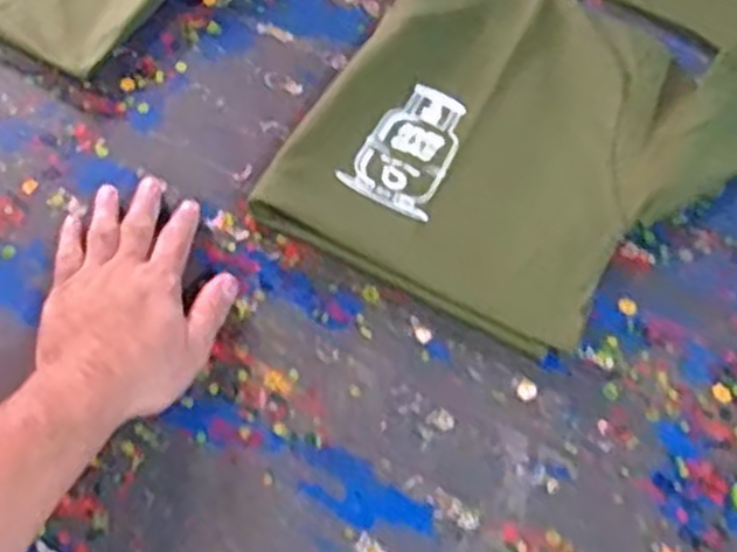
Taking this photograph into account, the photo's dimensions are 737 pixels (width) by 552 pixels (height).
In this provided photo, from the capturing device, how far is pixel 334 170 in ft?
2.329

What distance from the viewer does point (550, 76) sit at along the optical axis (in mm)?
791

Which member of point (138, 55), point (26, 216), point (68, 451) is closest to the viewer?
point (68, 451)

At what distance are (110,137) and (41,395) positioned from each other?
261 millimetres

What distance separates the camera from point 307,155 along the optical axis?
2.325 ft

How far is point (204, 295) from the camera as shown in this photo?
631mm

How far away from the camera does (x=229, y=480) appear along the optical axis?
59.0 centimetres

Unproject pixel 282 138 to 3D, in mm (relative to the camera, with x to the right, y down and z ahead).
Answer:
(-72, -113, 729)

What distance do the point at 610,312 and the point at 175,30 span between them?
1.382ft

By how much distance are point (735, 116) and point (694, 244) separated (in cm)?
10.7

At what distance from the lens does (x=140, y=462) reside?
0.583 meters

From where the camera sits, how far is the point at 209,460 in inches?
23.33

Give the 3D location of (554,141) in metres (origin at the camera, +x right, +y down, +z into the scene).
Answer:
(0.145, -0.111, 0.754)

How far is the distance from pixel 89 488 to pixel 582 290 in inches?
14.46

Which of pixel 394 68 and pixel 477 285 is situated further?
pixel 394 68

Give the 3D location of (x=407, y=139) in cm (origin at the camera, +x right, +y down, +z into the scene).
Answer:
(2.8, -11.3, 74.2)

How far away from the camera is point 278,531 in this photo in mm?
582

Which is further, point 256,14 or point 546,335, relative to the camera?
point 256,14

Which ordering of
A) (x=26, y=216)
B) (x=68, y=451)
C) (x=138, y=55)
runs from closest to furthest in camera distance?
(x=68, y=451)
(x=26, y=216)
(x=138, y=55)

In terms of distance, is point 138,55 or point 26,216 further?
point 138,55

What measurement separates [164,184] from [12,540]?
12.14 inches

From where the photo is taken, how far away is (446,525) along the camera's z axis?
1.978ft

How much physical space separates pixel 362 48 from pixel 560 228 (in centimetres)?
22.2
